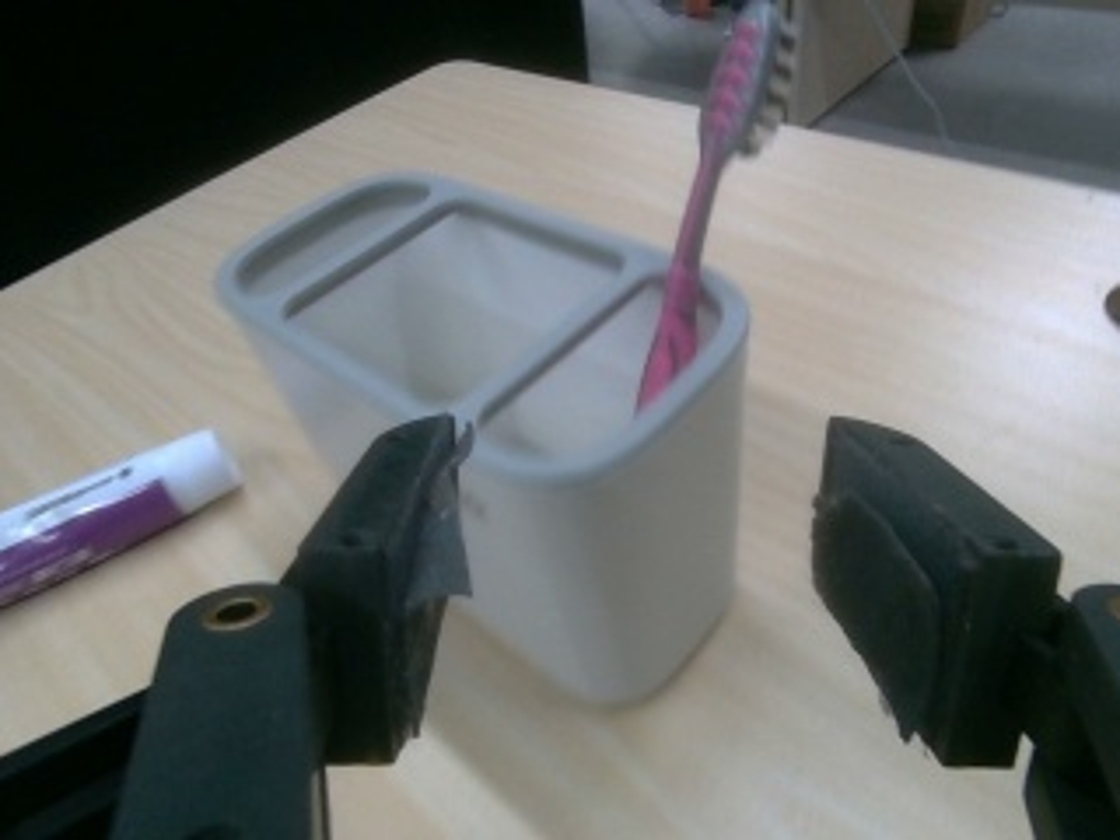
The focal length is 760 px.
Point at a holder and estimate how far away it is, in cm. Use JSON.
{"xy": [530, 474], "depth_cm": 15.0}
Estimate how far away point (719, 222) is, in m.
0.41
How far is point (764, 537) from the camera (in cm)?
26.4
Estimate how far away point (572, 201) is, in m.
0.45
